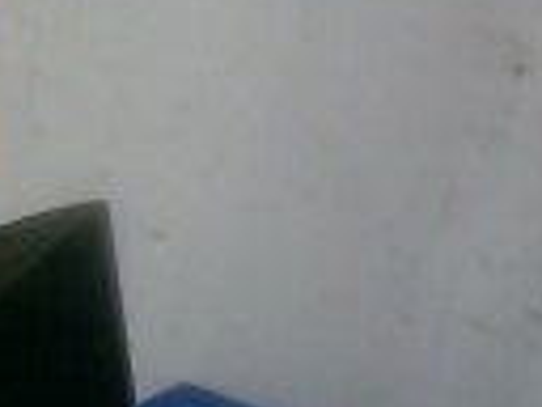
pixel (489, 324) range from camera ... 12.0 in
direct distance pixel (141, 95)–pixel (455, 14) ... 4.8 in
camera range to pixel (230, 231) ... 13.6 in
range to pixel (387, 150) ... 12.4 in
